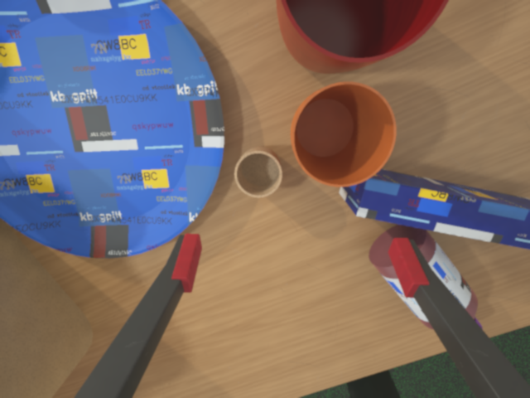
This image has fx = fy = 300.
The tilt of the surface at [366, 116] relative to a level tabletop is 84 degrees.
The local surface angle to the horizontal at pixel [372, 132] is 85 degrees.
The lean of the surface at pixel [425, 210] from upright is 90 degrees.
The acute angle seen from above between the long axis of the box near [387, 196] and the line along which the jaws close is 10 degrees.
